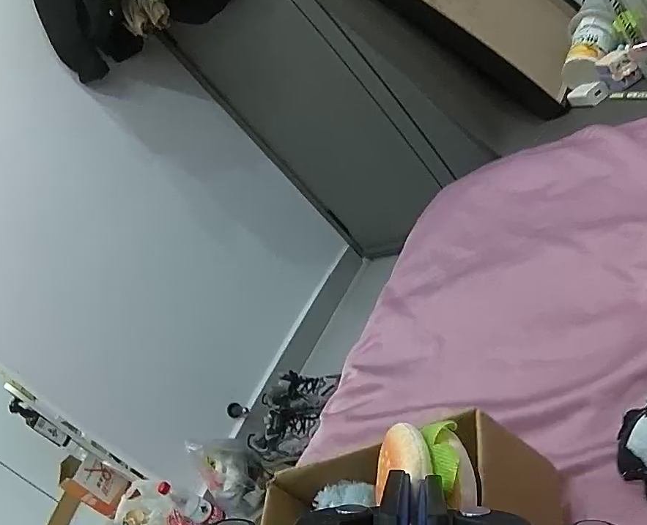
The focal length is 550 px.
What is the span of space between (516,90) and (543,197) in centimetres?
25.8

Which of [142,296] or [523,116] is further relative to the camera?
[142,296]

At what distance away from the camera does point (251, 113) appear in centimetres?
149.0

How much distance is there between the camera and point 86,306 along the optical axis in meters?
1.221

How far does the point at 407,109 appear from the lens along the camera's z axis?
48.09 inches

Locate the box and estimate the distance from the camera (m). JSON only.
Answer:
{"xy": [511, 463], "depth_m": 0.224}

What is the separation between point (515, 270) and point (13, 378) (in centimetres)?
120.4

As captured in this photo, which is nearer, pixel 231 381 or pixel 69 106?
pixel 69 106

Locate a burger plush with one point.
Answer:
(404, 456)

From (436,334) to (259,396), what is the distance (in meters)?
1.049

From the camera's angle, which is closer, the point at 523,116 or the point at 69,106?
the point at 523,116

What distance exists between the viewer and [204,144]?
1.465 m

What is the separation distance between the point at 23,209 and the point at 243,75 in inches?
25.51

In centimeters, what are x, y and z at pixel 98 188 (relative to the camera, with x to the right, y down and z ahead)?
(-55.9, -19.7, 127.2)

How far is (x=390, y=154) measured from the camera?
1.360m

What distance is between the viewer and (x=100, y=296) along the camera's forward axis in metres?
1.246

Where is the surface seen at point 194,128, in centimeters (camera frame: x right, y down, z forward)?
(-35.9, -37.2, 144.9)

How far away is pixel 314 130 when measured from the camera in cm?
142.8

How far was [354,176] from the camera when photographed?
148.7 cm
